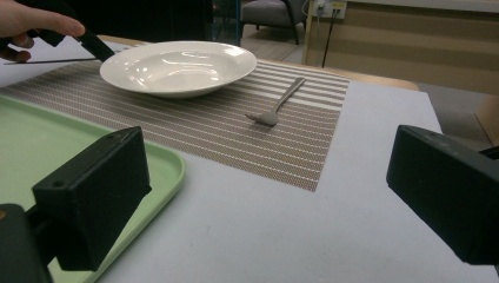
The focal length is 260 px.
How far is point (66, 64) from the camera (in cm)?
44.7
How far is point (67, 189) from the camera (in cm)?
5.6
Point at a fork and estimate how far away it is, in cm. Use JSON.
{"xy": [277, 106], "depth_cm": 32.6}
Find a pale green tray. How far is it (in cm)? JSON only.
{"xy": [35, 136], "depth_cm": 26.1}
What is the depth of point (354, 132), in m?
0.286
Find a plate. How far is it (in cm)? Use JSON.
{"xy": [177, 65], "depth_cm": 41.9}
